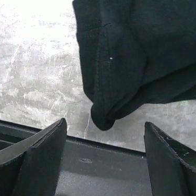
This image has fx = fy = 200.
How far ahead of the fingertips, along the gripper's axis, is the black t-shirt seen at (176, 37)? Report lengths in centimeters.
4 centimeters.

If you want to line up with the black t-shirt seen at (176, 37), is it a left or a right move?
Right.

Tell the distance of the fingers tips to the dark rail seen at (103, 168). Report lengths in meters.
0.06 meters.

